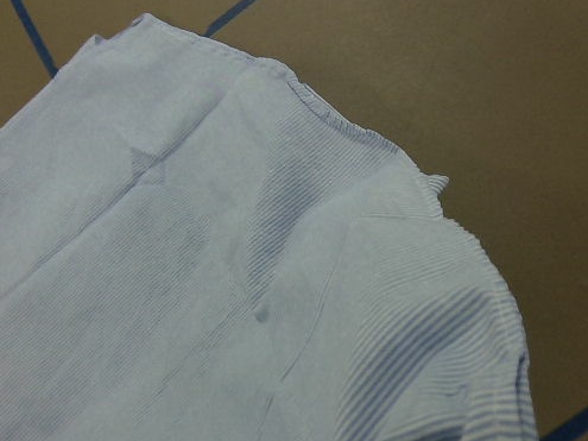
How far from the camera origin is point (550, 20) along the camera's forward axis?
36.8 centimetres

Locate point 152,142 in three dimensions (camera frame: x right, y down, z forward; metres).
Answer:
(-0.109, -0.061, 0.435)

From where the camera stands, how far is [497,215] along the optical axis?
1.114 ft

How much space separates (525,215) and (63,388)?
0.32 m

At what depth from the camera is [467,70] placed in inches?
14.86

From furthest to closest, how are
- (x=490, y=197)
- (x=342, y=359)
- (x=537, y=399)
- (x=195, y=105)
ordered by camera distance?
(x=195, y=105), (x=490, y=197), (x=537, y=399), (x=342, y=359)

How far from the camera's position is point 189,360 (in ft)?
1.14

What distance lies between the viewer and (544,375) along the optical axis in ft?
1.00

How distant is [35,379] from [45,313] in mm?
46

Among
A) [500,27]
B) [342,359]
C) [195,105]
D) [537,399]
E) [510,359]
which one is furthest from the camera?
[195,105]

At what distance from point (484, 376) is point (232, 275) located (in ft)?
0.71

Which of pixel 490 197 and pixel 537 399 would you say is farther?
pixel 490 197

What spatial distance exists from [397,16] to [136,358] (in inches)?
12.03

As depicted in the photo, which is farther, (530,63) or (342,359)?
(530,63)

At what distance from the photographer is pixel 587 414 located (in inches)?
11.43

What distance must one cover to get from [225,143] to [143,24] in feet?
0.53

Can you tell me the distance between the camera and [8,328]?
0.41 metres

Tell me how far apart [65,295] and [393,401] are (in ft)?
0.95

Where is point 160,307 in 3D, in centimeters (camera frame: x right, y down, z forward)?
(-8.9, 5.8, 37.2)

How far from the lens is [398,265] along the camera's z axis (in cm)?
23.0

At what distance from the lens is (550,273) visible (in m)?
0.32

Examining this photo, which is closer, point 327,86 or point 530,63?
point 530,63

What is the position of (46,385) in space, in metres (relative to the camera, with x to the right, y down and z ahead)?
(-0.168, 0.113, 0.381)
